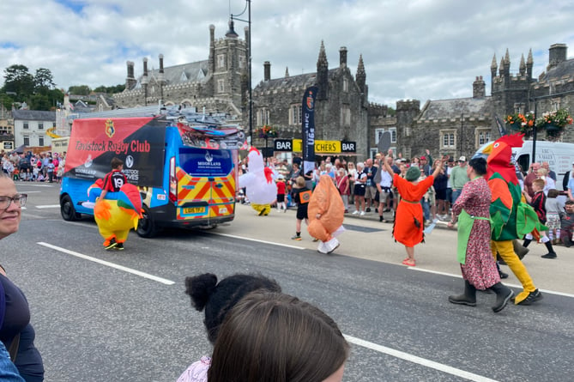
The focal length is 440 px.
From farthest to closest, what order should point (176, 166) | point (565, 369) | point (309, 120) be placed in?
point (309, 120), point (176, 166), point (565, 369)

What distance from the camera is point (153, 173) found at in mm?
9703

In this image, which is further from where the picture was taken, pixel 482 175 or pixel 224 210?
pixel 224 210

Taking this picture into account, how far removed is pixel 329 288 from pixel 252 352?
17.4 ft

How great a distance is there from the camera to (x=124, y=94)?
78500 millimetres

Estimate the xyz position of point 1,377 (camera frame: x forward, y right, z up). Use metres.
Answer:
(1.22, -0.79, -0.52)

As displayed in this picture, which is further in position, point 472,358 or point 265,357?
point 472,358

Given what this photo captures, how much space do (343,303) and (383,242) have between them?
4.80 metres

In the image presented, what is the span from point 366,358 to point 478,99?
167ft

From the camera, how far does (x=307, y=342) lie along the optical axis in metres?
1.07

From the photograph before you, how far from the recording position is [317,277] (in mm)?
6801

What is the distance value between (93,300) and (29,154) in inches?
1193

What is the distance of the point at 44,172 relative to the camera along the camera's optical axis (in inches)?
1179

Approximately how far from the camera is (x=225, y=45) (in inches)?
2694

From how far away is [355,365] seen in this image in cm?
389

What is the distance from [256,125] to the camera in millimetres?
52688

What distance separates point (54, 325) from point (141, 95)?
76.1 meters

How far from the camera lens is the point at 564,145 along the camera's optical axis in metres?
17.3

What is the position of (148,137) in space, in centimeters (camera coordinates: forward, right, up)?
(973, -309, 118)

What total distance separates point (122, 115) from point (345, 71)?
43.0m

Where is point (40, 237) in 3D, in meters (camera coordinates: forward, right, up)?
(9.66, -5.43, -1.02)

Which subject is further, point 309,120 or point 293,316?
point 309,120

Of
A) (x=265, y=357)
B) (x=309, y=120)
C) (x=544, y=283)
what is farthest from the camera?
(x=309, y=120)
